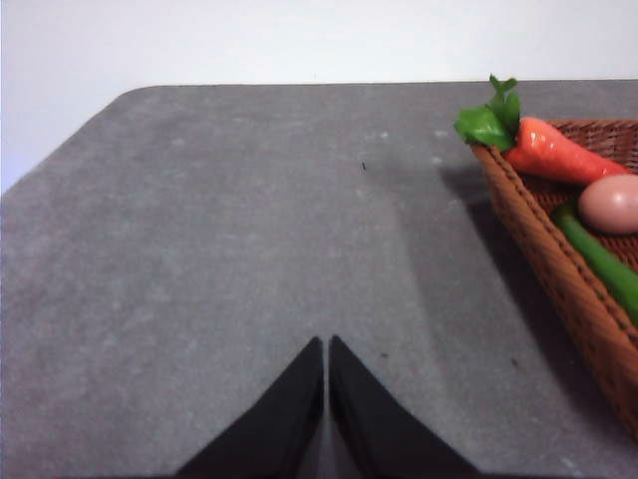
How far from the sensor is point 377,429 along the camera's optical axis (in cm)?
7.7

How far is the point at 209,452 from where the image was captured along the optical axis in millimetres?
72

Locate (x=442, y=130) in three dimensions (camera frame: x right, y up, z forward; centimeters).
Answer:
(14.1, 13.4, 55.4)

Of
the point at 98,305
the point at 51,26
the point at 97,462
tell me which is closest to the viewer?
the point at 97,462

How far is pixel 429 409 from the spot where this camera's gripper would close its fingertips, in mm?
141

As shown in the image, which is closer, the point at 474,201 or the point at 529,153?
the point at 529,153

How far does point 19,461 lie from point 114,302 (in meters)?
0.113

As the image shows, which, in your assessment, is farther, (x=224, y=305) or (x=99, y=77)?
(x=99, y=77)

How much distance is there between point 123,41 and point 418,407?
67.2 centimetres

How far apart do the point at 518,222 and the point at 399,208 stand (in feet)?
0.440

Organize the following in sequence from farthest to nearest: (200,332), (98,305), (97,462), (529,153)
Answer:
1. (529,153)
2. (98,305)
3. (200,332)
4. (97,462)

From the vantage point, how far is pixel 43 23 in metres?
0.651

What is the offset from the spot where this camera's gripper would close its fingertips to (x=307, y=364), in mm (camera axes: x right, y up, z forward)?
(-5, 1, -19)

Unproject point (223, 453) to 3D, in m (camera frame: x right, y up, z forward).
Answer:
(-0.016, -0.034, 0.072)

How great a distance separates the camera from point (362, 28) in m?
0.672

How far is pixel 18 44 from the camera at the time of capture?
664mm

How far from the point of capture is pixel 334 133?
55.3 cm

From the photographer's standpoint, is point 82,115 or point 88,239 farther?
point 82,115

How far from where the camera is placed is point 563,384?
25.1cm

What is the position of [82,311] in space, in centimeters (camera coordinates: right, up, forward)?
(-16.3, -4.8, 30.4)

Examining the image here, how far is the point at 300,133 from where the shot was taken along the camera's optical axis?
555mm

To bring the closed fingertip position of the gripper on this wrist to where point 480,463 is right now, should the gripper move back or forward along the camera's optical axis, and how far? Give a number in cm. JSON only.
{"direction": "forward", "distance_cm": 9.2}

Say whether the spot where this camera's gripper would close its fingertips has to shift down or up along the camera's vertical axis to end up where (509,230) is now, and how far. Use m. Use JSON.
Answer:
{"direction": "up", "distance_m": 0.037}

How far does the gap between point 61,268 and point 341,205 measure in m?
0.231

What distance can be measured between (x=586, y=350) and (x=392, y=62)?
1.855ft

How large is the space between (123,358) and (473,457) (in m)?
0.201

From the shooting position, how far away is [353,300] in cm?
30.9
